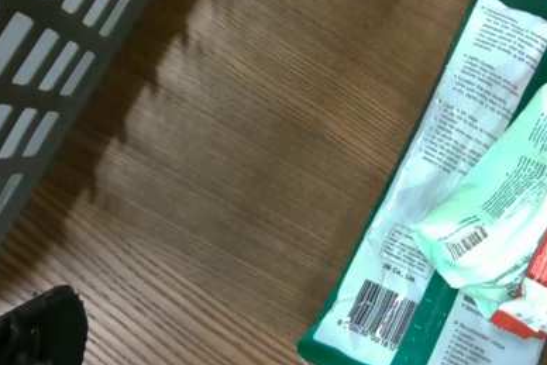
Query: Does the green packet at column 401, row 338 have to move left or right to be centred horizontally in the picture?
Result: left
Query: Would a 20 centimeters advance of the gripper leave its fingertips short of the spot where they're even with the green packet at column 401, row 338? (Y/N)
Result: N
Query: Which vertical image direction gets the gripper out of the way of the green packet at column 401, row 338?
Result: up
